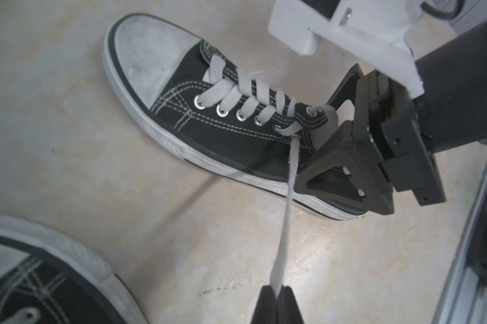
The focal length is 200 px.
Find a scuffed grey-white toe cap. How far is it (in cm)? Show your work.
Pixel: (152, 44)
Edges: (112, 27), (173, 72)
Apparent span = √((173 - 112)² + (72 - 27)²) = 76 px
True span ≈ 5.2 cm
Depth = focal length × true span / apparent span = 200 × 5.2 / 76 = 13.7 cm
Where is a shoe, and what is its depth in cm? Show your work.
Pixel: (226, 123)
Edges: (180, 158), (231, 62)
Apparent span = √((231 - 180)² + (158 - 62)²) = 109 px
True span ≈ 8.1 cm
Depth = focal length × true span / apparent span = 200 × 8.1 / 109 = 14.9 cm
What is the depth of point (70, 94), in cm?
15.1
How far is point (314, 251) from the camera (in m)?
0.19
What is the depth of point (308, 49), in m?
0.10
